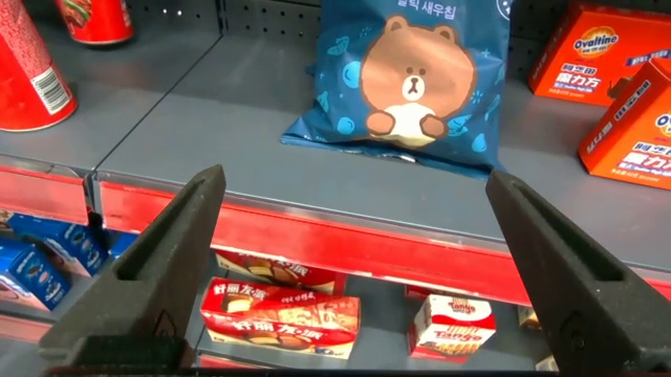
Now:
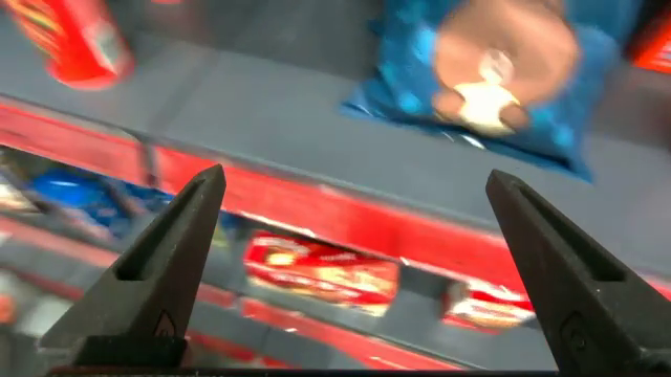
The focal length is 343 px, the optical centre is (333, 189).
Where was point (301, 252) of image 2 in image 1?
[259, 297]
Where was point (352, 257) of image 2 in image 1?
[313, 295]
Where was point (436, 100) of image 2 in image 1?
[369, 121]
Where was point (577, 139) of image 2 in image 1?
[494, 147]
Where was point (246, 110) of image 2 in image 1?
[194, 145]
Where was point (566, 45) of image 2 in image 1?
[464, 65]
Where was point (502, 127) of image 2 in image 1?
[428, 140]
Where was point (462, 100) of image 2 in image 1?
[392, 119]
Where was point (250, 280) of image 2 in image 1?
[209, 333]
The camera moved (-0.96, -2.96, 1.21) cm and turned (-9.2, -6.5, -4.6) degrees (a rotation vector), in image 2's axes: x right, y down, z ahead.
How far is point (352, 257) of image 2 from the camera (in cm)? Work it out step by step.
Match in image 1: (313, 295)
Lens distortion: small
With the camera's turn undone = (313, 295) rotated by (9.2, 6.5, 4.6) degrees = (346, 237)
Parallax in y = 237 − 257 = -20 px
Pixels from centre = 237 − 189 = 48 px
Depth = (focal length × move down − pixels from centre × move ahead) ÷ parallax = (343 × (-2.96) − 48 × 1.21) ÷ (-20) = (-1015.28 − 58.08) ÷ (-20) = -1073.36 ÷ (-20) = 53.7 cm
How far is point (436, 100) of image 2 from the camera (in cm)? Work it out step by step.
Match in image 1: (369, 121)
Lens distortion: small
With the camera's turn undone = (369, 121) rotated by (9.2, 6.5, 4.6) degrees = (420, 64)
Parallax in y = 64 − 100 = -36 px
Pixels from centre = 64 − 189 = -125 px
Depth = (focal length × move down − pixels from centre × move ahead) ÷ parallax = (343 × (-2.96) − (-125) × 1.21) ÷ (-36) = (-1015.28 − (-151.25)) ÷ (-36) = -864.03 ÷ (-36) = 24.0 cm
